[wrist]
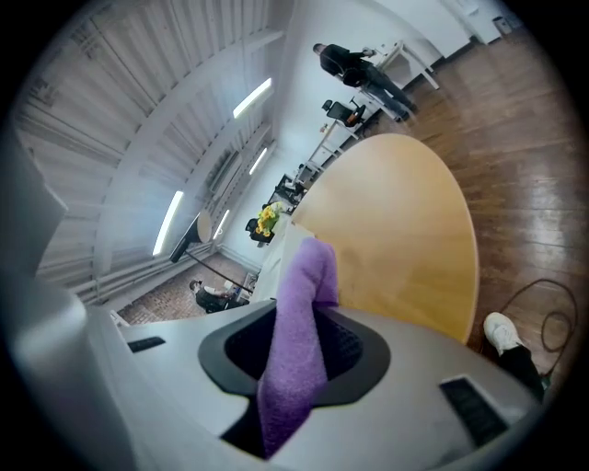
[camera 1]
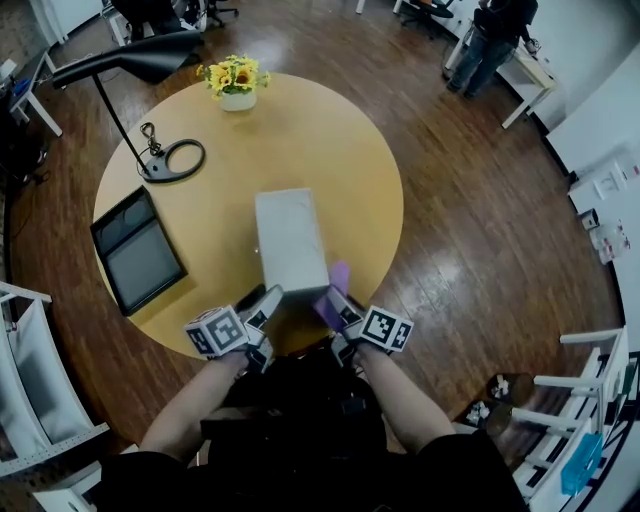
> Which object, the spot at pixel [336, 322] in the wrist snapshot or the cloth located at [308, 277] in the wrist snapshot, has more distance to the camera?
the cloth located at [308, 277] in the wrist snapshot
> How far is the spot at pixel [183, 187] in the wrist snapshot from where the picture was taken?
267 cm
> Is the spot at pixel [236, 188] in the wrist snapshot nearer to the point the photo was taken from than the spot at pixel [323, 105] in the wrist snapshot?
no
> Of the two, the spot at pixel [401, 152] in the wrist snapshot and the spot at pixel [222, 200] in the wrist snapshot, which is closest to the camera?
the spot at pixel [401, 152] in the wrist snapshot
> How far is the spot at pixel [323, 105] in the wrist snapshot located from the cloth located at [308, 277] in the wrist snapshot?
396 cm
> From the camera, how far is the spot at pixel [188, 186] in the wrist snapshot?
271 cm
